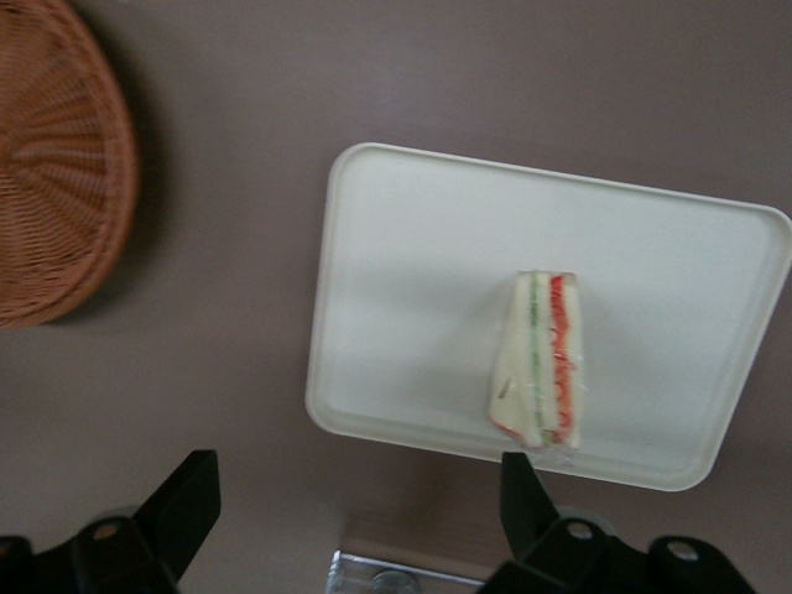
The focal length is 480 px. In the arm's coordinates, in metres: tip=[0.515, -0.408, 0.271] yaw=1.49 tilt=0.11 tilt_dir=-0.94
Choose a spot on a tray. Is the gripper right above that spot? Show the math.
Tray: pixel (410, 284)
Going straight down, the gripper lands at: (409, 291)
Offset right in the picture: about 0.001 m
Offset up in the picture: about 0.006 m
Picture right, in the arm's axes = (cos(yaw), sin(yaw)) = (cos(1.49), sin(1.49)) = (0.081, 0.997)
Picture up, in the arm's axes = (-sin(yaw), cos(yaw)) = (-0.997, 0.081)
Move = offset right * picture right + offset up * picture up = 0.001 * (0.081, 0.997) + 0.006 * (-0.997, 0.081) = (-0.006, 0.001) m
New position = tip + move = (0.515, -0.408) + (-0.006, 0.001) = (0.509, -0.407) m
Distance to move = sqrt((-0.006)^2 + 0.001^2) = 0.006 m
Lined up (within 0.02 m)? 0.006 < 0.02, so yes
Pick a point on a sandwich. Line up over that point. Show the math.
Sandwich: pixel (543, 359)
Going straight down, the gripper lands at: (409, 291)
Offset right in the picture: about 0.106 m
Offset up in the picture: about -0.040 m
Picture right, in the arm's axes = (cos(yaw), sin(yaw)) = (cos(1.49), sin(1.49)) = (0.081, 0.997)
Picture up, in the arm's axes = (-sin(yaw), cos(yaw)) = (-0.997, 0.081)
Move = offset right * picture right + offset up * picture up = 0.106 * (0.081, 0.997) + (-0.040) * (-0.997, 0.081) = (0.048, 0.102) m
New position = tip + move = (0.515, -0.408) + (0.048, 0.102) = (0.563, -0.306) m
Distance to move = sqrt(0.048^2 + 0.102^2) = 0.113 m
Lined up before moving (within 0.02 m)? 0.113 >= 0.02, so no
